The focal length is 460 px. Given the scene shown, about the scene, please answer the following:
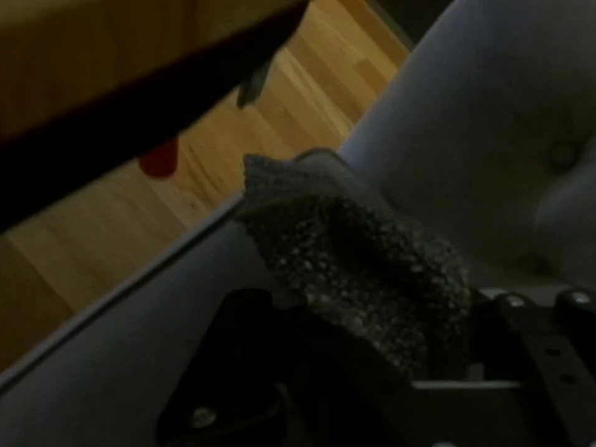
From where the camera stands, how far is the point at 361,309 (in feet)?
0.414

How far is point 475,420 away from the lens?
3.06 inches

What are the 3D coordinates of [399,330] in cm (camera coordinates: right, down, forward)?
(2.3, 2.5, 10.3)

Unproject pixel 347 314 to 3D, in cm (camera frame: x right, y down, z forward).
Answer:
(1.3, 2.4, 11.8)

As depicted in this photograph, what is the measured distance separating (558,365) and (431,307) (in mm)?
40

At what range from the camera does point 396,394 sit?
0.086m

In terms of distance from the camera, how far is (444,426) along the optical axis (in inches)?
2.85

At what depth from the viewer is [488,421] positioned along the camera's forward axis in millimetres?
81

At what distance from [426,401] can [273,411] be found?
2.9 cm

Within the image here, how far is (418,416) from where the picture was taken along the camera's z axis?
7.5cm

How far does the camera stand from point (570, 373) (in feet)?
0.282

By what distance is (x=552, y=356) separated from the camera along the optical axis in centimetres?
9.1

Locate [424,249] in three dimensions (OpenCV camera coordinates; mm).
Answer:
(42, 9, 147)

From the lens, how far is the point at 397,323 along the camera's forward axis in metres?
0.115
